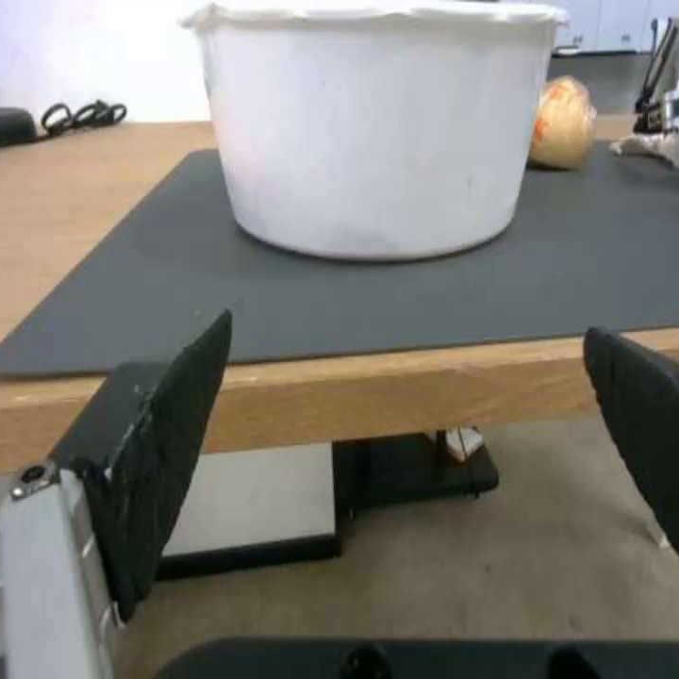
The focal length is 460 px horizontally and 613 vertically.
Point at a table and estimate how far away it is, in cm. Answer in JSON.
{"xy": [32, 226], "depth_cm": 29.2}
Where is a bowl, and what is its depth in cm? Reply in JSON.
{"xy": [371, 122], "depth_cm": 19.8}
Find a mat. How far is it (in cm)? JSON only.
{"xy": [578, 255], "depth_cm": 24.6}
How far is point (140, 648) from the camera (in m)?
0.95
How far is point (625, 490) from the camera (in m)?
1.25
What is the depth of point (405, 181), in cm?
21.2
